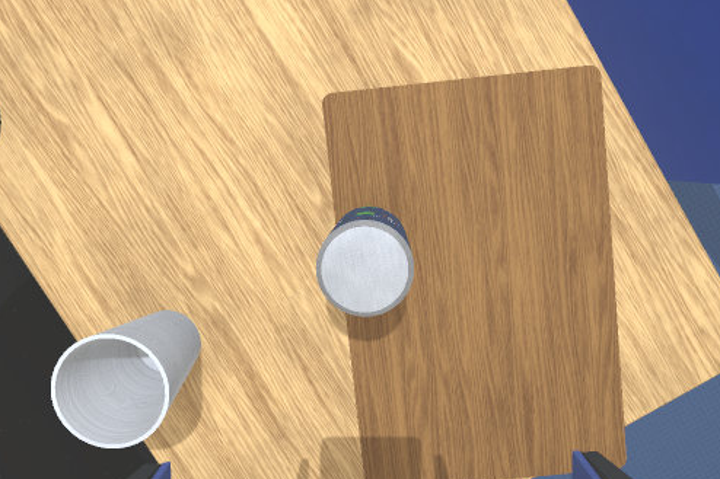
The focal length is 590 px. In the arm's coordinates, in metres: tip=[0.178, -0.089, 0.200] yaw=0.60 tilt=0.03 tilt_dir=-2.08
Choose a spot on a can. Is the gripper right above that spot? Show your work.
Can: at (366, 262)
Where the gripper would land: (380, 261)
Gap right in the picture ~ -0.010 m
Gap up in the picture ~ 0.000 m
Picture right, in the arm's axes = (cos(yaw), sin(yaw)) = (cos(0.60), sin(0.60)) = (0.825, 0.565)
Picture up, in the arm's axes = (-sin(yaw), cos(yaw)) = (-0.565, 0.825)
Move = gap right * picture right + gap up * picture up = -0.010 * (0.825, 0.565) + 0.000 * (-0.565, 0.825) = (-0.008, -0.006) m
New position = tip + move = (0.178, -0.089) + (-0.008, -0.006) = (0.170, -0.095) m
Distance to move = sqrt((-0.008)**2 + (-0.006)**2) = 0.010 m
Lined up (within 0.02 m)? 0.010 < 0.02, so yes
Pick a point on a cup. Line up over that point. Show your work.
Cup: at (124, 379)
Where the gripper would land: (380, 261)
Gap right in the picture ~ -0.214 m
Gap up in the picture ~ -0.111 m
Picture right, in the arm's axes = (cos(yaw), sin(yaw)) = (cos(0.60), sin(0.60)) = (0.825, 0.565)
Picture up, in the arm's axes = (-sin(yaw), cos(yaw)) = (-0.565, 0.825)
Move = gap right * picture right + gap up * picture up = -0.214 * (0.825, 0.565) + (-0.111) * (-0.565, 0.825) = (-0.114, -0.212) m
New position = tip + move = (0.178, -0.089) + (-0.114, -0.212) = (0.064, -0.301) m
Distance to move = sqrt((-0.114)**2 + (-0.212)**2) = 0.241 m
Lined up already (within 0.02 m)? 0.241 >= 0.02, so no
